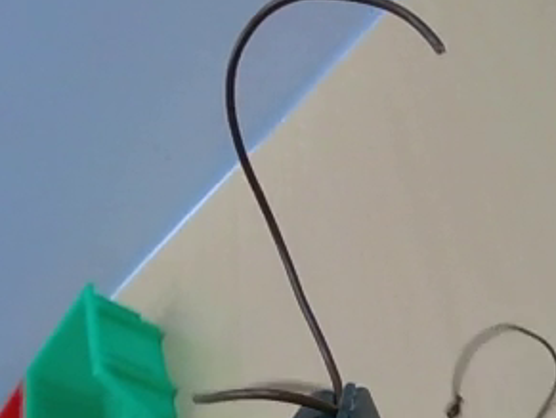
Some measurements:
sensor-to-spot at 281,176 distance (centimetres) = 69.8
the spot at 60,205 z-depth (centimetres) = 82.3
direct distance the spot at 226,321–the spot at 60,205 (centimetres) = 27.1
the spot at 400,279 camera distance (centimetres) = 48.3
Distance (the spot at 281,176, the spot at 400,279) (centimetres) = 23.9
